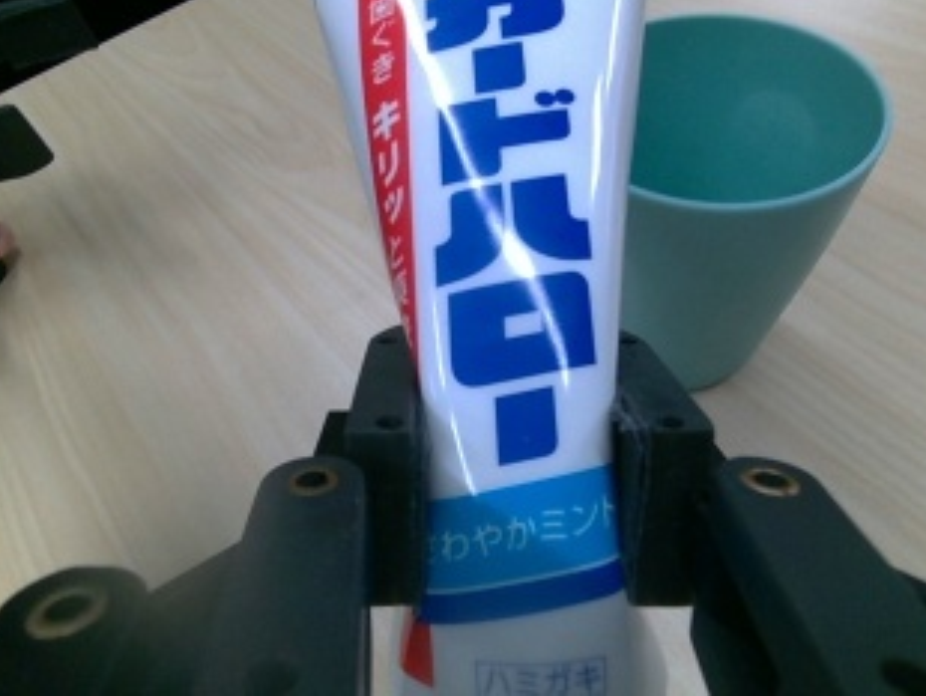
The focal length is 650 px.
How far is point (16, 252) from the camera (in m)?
0.338
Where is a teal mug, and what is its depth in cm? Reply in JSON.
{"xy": [763, 106], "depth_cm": 20.7}
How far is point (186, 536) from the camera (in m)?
0.231
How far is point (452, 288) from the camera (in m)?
0.085
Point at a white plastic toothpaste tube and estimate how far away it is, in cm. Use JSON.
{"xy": [485, 64], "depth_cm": 8.3}
